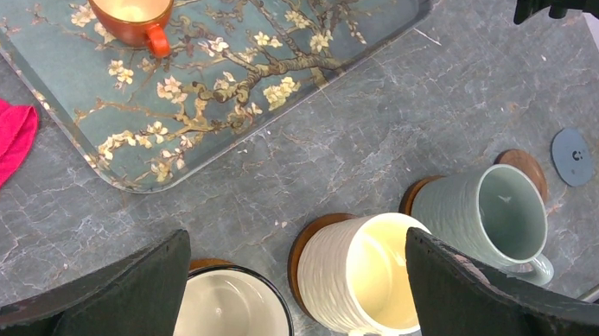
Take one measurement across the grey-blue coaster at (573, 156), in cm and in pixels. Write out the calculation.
True span ~ 8.4 cm
Opposite edges: (562, 129), (580, 185)
Apparent span = sqrt((580 - 562)**2 + (185 - 129)**2) = 59 px
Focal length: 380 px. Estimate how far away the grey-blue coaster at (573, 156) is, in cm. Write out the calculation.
Distance from the camera = focal length * true span / apparent span = 380 * 8.4 / 59 = 54.1 cm
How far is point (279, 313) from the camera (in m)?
0.239
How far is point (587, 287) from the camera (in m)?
0.491
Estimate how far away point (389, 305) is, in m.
0.351
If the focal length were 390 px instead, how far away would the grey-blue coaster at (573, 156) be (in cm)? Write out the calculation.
Distance from the camera = focal length * true span / apparent span = 390 * 8.4 / 59 = 55.5 cm
